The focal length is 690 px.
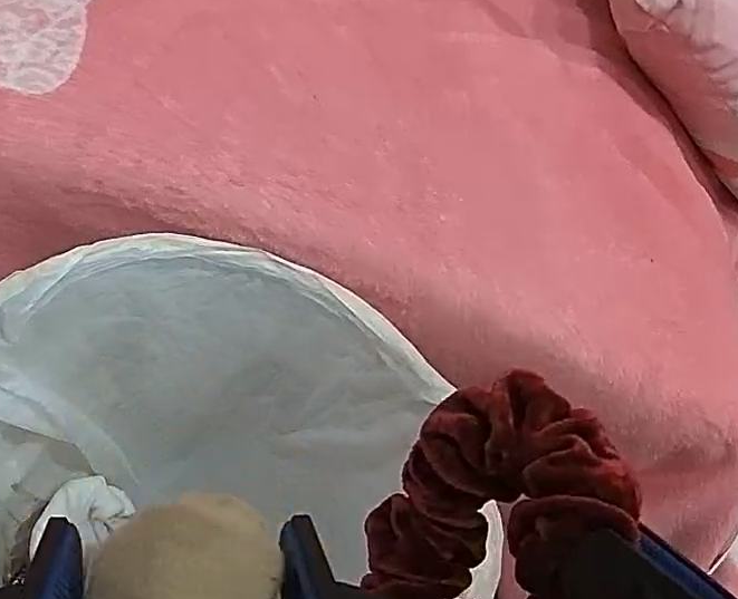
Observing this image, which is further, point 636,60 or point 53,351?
point 636,60

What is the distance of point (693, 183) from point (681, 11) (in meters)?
0.137

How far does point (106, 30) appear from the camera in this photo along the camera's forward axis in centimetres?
36.9

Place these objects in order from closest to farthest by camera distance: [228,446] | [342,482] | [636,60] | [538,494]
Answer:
1. [538,494]
2. [342,482]
3. [228,446]
4. [636,60]

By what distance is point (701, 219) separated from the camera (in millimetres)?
483

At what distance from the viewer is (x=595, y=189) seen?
0.433 meters

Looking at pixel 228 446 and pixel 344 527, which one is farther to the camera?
pixel 228 446

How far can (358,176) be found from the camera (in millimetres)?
350

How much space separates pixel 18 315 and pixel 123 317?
0.063 m

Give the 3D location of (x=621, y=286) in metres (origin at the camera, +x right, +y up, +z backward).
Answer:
(0.147, 0.010, -0.379)

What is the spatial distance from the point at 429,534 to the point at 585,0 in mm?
707

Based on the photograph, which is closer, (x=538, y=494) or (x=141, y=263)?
(x=538, y=494)

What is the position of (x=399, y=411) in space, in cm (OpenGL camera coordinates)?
(1.5, -5.1, -31.8)

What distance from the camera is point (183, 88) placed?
0.352 m

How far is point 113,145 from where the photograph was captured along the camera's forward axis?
0.998 ft

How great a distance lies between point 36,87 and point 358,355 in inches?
8.33

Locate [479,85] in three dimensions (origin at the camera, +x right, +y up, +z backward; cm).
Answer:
(8.2, 14.8, -46.3)

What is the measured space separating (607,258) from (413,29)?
0.737 feet

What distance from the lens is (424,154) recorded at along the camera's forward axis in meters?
0.386

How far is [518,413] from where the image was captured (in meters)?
0.155

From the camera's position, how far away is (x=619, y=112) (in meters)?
0.525

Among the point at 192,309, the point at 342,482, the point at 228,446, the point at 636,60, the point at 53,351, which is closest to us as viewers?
the point at 53,351

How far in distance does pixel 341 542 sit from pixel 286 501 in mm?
46
